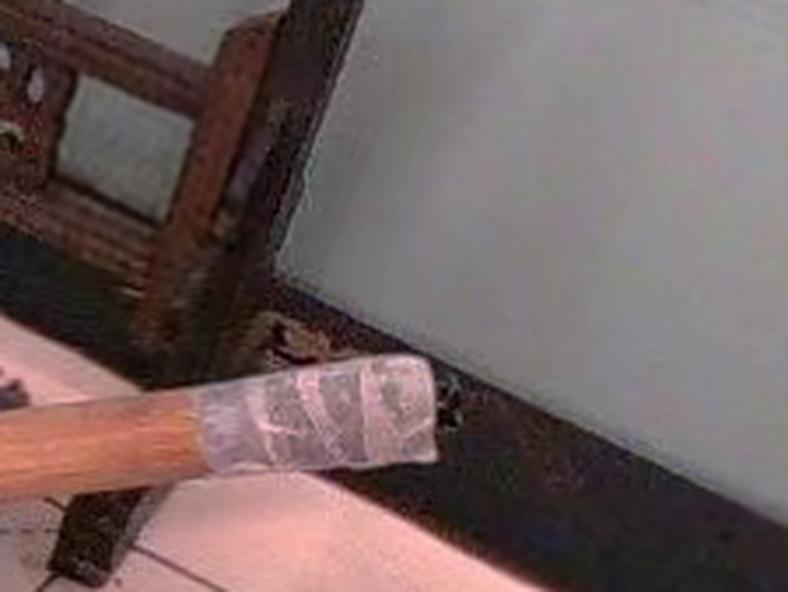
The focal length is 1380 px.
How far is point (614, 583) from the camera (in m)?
0.380
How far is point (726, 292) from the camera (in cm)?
42.0
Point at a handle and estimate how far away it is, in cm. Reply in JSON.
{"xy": [362, 411], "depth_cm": 18.5}
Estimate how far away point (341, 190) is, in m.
0.443
